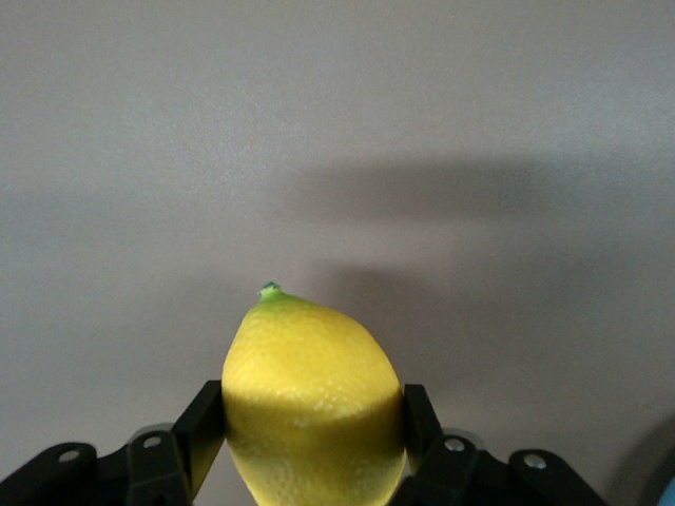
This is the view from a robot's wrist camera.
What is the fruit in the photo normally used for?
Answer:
It is normally used to add sour juice or zest to food and drinks.
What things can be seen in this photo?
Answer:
A yellow lemon, two black gripper fingers, a plain grey surface and a bit of something blue at the lower right edge.
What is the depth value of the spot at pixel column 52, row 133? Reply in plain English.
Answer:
The camera sees the spot at pixel column 52, row 133 at a depth of 21.5 centimetres.
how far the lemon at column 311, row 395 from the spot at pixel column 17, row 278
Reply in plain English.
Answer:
A string stretched from the lemon at column 311, row 395 to the spot at pixel column 17, row 278 would measure 20.7 centimetres.
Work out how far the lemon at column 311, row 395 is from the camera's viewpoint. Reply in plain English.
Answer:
The lemon at column 311, row 395 lies at roughly 12.7 centimetres from the camera.
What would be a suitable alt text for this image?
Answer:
A lemon held between the black fingers of a gripper against a plain grey background.
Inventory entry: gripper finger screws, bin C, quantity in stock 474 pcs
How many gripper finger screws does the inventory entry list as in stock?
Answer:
The entry lists 474 pcs in stock.
